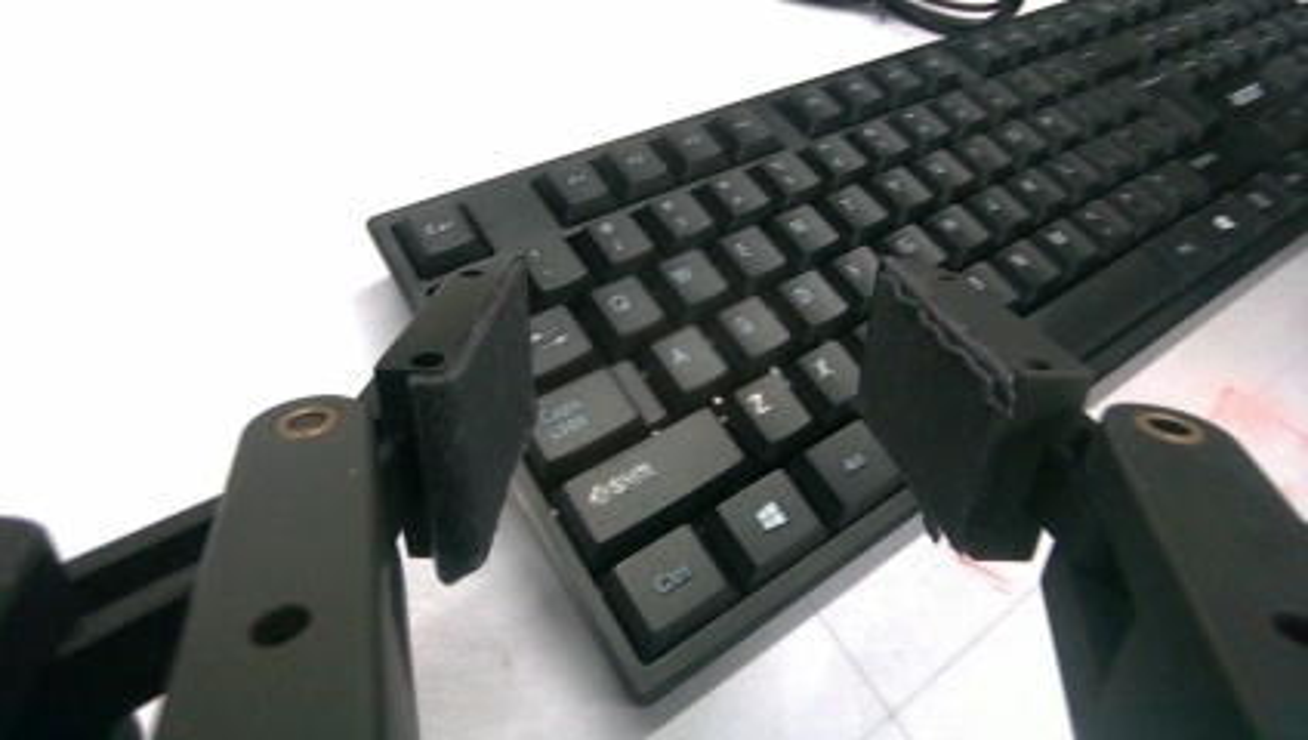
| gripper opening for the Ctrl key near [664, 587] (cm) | 2 |
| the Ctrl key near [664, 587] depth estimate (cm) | 12 |
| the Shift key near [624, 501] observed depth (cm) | 13 |
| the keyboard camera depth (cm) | 21 |
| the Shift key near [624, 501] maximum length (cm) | 4 |
